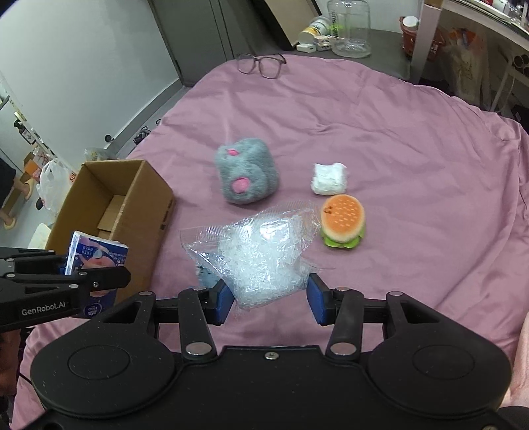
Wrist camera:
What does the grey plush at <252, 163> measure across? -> 7.2 cm
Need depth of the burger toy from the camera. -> 25.9 cm
